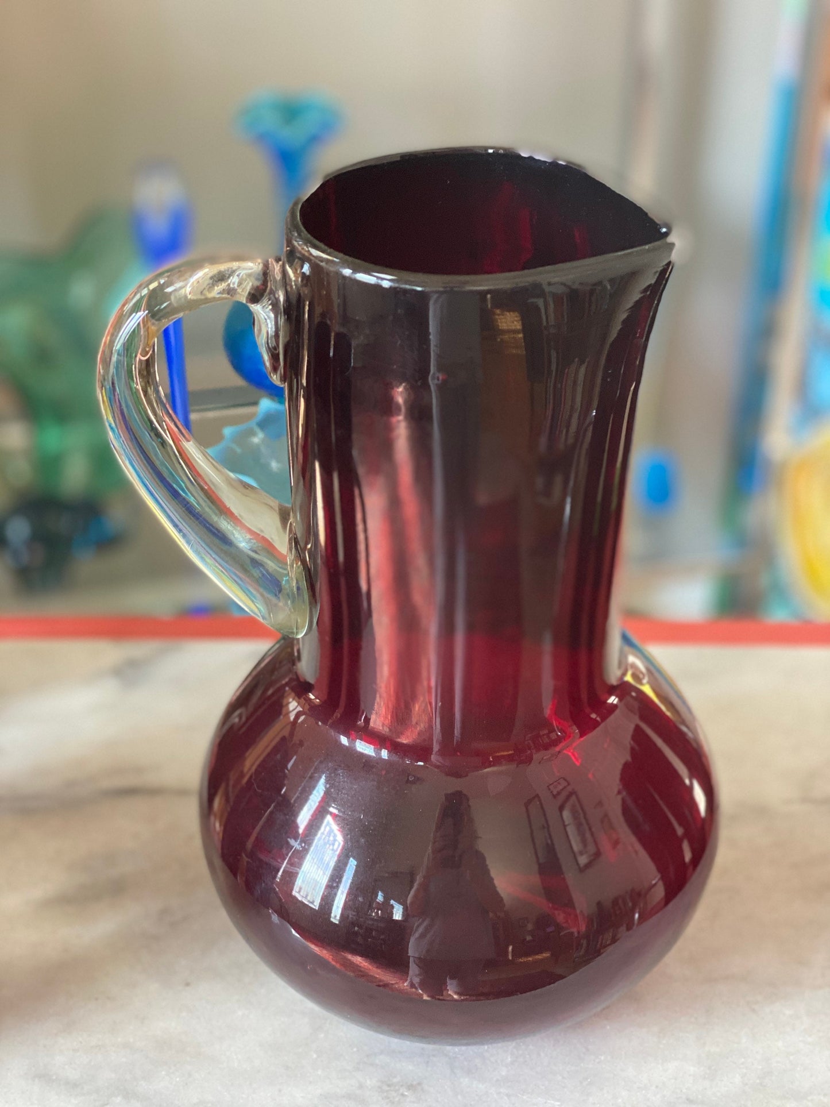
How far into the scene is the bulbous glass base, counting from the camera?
43.9 centimeters.
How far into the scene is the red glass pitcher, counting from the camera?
43.0 centimeters.
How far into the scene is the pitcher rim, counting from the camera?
39.3 centimeters.
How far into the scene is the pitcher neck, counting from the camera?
41.9 centimeters.
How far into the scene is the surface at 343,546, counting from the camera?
44.1 centimeters.
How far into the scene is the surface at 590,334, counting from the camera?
40.6 centimeters.
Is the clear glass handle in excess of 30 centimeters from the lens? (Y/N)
Y.
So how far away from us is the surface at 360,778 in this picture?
45.2 centimeters.
